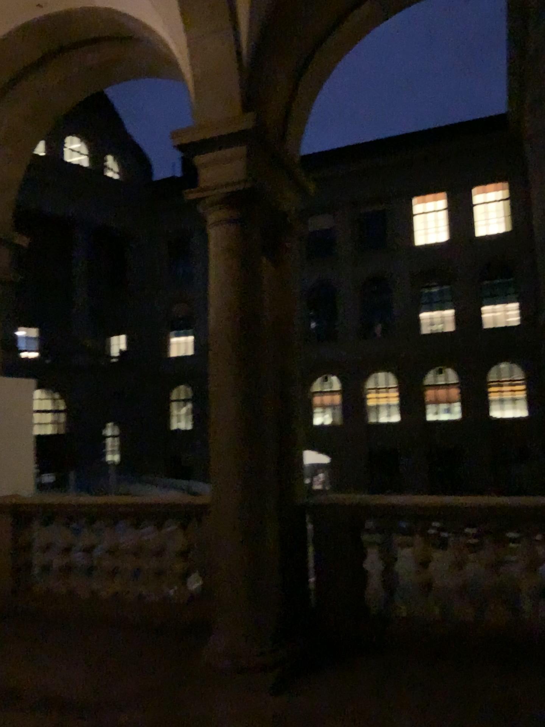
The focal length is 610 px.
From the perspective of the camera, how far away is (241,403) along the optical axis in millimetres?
3848

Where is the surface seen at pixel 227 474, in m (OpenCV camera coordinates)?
(-0.28, 0.75, 3.82)

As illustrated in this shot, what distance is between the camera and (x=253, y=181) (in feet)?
13.4

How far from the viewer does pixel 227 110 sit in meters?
4.06

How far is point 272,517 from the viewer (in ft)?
13.7

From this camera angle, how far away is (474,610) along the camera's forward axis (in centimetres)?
396

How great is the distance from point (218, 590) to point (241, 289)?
1978mm

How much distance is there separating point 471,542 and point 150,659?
227 cm

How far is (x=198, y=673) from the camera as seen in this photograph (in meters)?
3.71

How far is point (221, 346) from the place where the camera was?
3896 mm

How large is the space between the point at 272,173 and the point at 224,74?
2.41 ft

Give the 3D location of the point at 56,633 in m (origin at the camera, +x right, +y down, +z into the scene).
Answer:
(-1.63, 2.11, 4.62)

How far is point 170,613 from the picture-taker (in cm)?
496

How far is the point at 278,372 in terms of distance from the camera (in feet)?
14.6

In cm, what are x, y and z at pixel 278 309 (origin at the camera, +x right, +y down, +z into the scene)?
(5, -34, 450)
